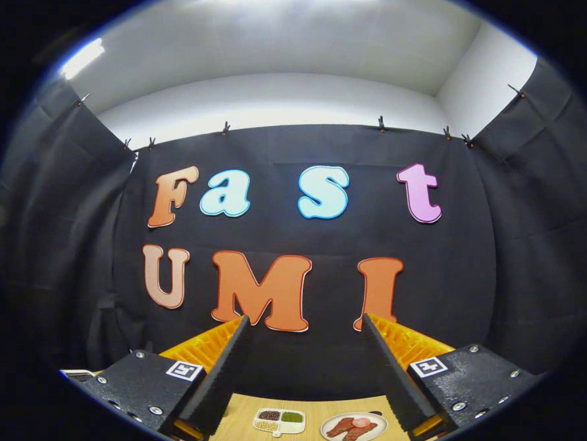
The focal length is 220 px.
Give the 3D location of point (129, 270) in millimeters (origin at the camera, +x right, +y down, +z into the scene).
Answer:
(-829, 273, 826)

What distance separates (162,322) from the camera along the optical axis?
711mm

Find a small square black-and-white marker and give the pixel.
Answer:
(185, 370)

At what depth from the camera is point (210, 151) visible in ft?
3.07

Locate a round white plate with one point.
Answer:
[354, 428]

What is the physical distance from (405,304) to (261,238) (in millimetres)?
538

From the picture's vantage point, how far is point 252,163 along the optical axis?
2.761ft

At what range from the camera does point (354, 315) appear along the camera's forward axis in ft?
1.94

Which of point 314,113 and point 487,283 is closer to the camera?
point 487,283

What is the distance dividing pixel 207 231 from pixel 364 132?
0.81 m

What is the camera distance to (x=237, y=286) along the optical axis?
667mm

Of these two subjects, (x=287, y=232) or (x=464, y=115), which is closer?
(x=287, y=232)

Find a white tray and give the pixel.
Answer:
(278, 422)

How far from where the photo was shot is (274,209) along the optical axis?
0.74 meters

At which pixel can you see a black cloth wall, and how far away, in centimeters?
(472, 260), 58.3 centimeters

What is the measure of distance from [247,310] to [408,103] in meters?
2.15

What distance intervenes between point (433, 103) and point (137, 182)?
2.58m

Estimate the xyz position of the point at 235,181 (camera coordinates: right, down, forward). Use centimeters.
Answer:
(-22.7, -17.5, 81.5)

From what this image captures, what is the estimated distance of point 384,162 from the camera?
2.524 feet

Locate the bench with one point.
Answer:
(248, 431)

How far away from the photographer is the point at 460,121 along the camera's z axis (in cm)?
127.3
